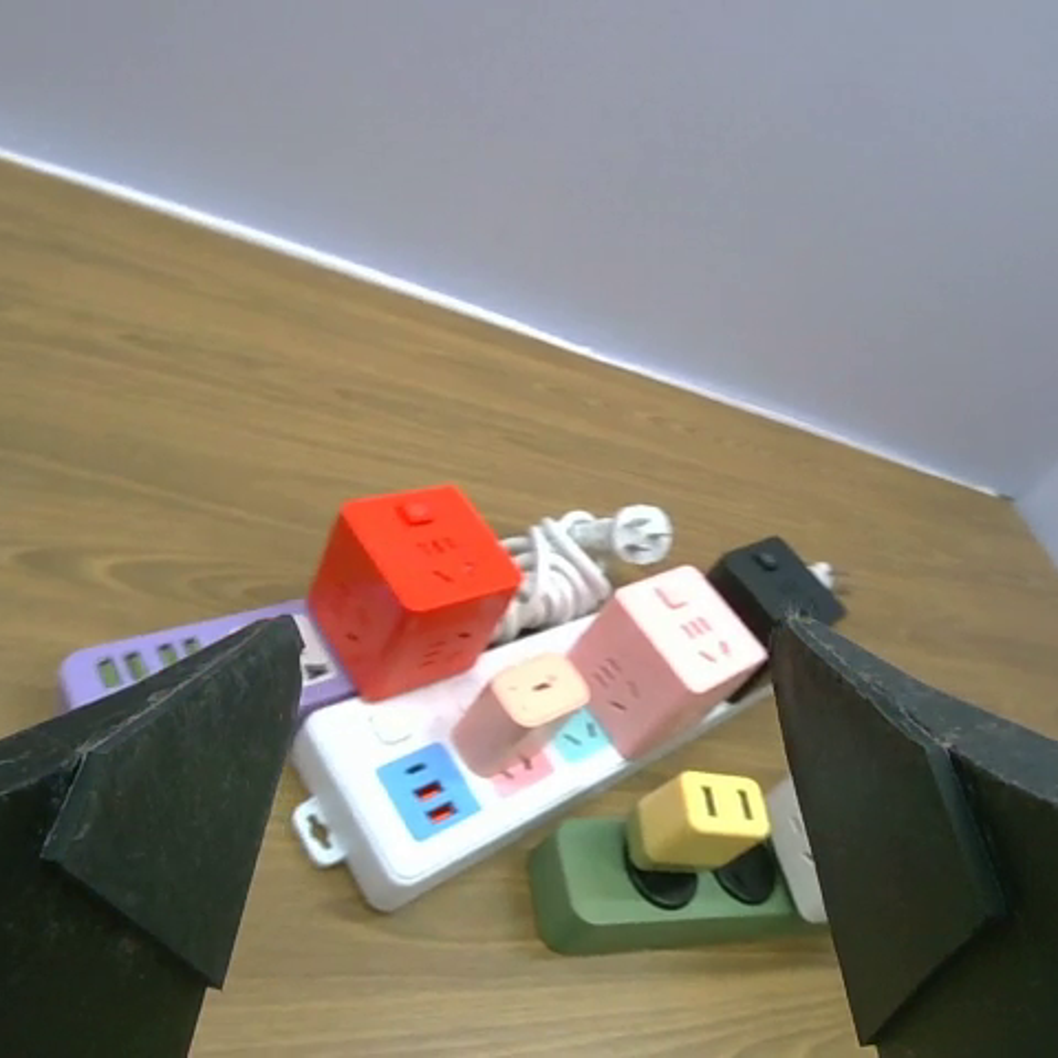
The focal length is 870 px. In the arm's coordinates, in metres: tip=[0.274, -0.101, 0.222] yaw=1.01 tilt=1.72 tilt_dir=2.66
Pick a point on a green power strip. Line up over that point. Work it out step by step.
Green power strip: pixel (591, 909)
Going straight down, the gripper lands at: (253, 1045)
Gap right in the image ≈ 0.110 m
Gap up in the image ≈ 0.057 m
Image right, in the arm's axes = (cos(yaw), sin(yaw)) = (cos(1.01), sin(1.01)) = (0.532, 0.847)
Image up, in the arm's axes = (-sin(yaw), cos(yaw)) = (-0.847, 0.532)
Move = gap right * image right + gap up * image up = 0.110 * (0.532, 0.847) + 0.057 * (-0.847, 0.532) = (0.010, 0.123) m
New position = tip + move = (0.274, -0.101) + (0.010, 0.123) = (0.284, 0.022) m
Distance to move = sqrt(0.010^2 + 0.123^2) = 0.123 m
Lined up before moving (within 0.02 m)? 0.123 >= 0.02, so no
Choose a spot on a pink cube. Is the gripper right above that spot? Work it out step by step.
Pink cube: pixel (664, 651)
Going straight down, the gripper lands at: (253, 1045)
Gap right in the image ≈ 0.115 m
Gap up in the image ≈ 0.146 m
Image right, in the arm's axes = (cos(yaw), sin(yaw)) = (cos(1.01), sin(1.01)) = (0.532, 0.847)
Image up, in the arm's axes = (-sin(yaw), cos(yaw)) = (-0.847, 0.532)
Move = gap right * image right + gap up * image up = 0.115 * (0.532, 0.847) + 0.146 * (-0.847, 0.532) = (-0.062, 0.175) m
New position = tip + move = (0.274, -0.101) + (-0.062, 0.175) = (0.212, 0.074) m
Distance to move = sqrt((-0.062)^2 + 0.175^2) = 0.186 m
Lined up (within 0.02 m)? 0.186 >= 0.02, so no
